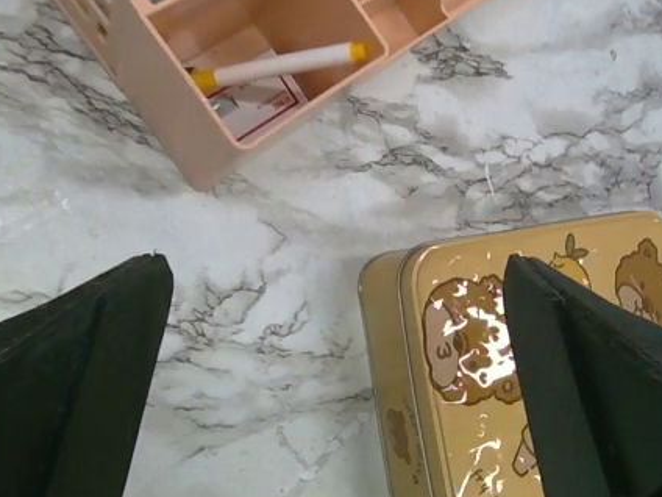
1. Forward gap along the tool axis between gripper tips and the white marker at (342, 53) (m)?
About 0.137 m along the axis.
